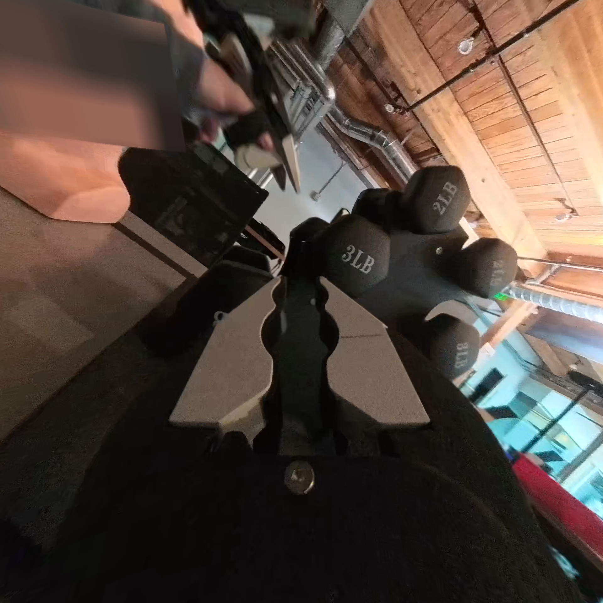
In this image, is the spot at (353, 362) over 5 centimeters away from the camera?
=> Yep
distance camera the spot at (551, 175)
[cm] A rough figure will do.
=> Maybe 277 centimeters.
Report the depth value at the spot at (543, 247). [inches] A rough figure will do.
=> Roughly 145 inches from the viewpoint.
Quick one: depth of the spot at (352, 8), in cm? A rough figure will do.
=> The depth is 190 centimeters.
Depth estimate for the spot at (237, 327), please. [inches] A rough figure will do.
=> I'd estimate 4 inches.
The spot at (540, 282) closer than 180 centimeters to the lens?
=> Nope
